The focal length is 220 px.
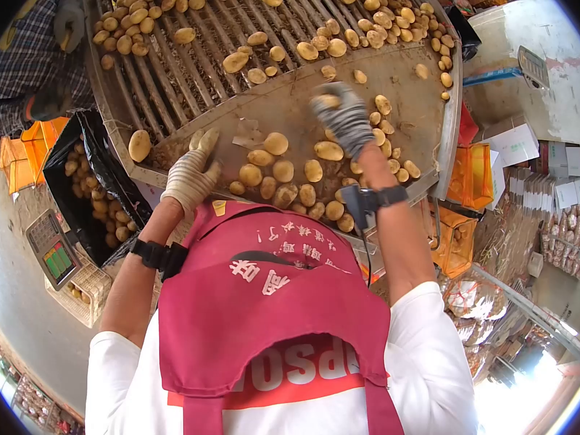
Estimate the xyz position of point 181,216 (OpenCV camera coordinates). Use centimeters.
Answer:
(-16.8, -0.2, 31.5)

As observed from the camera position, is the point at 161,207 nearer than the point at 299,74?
Yes

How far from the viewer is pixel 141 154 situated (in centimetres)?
32.8

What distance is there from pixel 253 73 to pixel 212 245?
1.053ft

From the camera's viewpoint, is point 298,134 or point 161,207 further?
point 298,134

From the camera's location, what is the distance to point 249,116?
0.402 m

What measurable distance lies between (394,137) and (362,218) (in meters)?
0.303

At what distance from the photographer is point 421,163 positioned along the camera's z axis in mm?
526

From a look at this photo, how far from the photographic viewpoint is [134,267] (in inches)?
9.68

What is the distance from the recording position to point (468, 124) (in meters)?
0.707

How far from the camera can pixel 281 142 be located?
0.407m

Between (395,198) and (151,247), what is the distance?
36.5 cm

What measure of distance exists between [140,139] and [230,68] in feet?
0.705

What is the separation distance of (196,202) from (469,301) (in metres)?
1.583

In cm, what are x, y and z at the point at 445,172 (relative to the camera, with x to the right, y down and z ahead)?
(43.7, -12.6, 50.4)

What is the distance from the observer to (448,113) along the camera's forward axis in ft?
1.560

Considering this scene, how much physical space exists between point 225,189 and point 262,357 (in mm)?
337

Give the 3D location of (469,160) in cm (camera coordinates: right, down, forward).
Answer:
(77.3, -24.3, 70.1)

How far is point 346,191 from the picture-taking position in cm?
31.9

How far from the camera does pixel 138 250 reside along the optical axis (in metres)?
0.261
